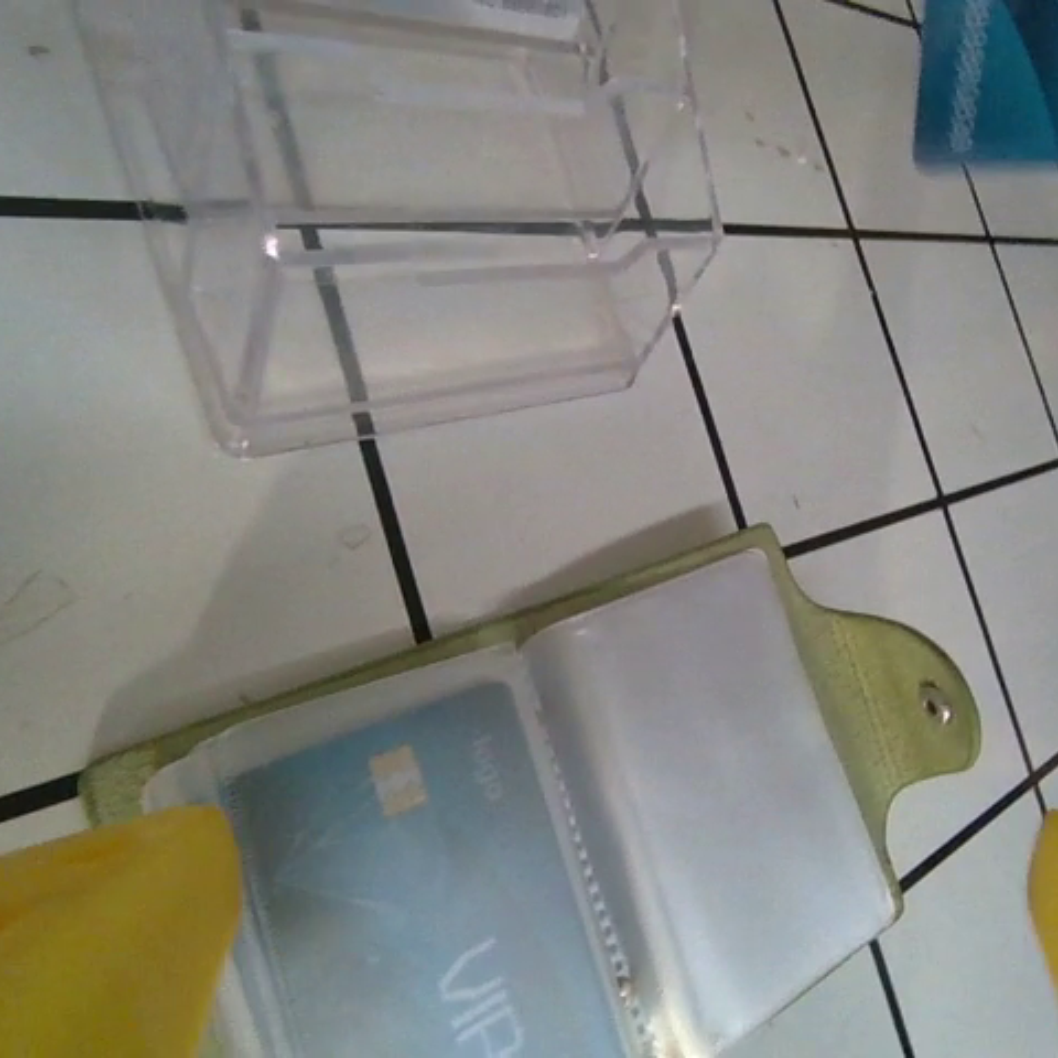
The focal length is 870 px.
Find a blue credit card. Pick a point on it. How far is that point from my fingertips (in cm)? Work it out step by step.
Where the fingertips would meet: at (630, 851), depth ≈ 9.4 cm
Blue credit card: at (417, 926), depth ≈ 15.3 cm
Forward = object depth − fingertip depth = 15.3 − 9.4 = 5.9 cm
Right of the fingertips ≈ -3.7 cm
Down from the fingertips ≈ 3.5 cm
Distance = √(forward² + right² + down²) = √(5.9² + (-3.7)² + 3.5²) = 7.8 cm
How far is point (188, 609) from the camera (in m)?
0.154
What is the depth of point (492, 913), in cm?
16.1
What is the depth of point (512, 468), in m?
0.201
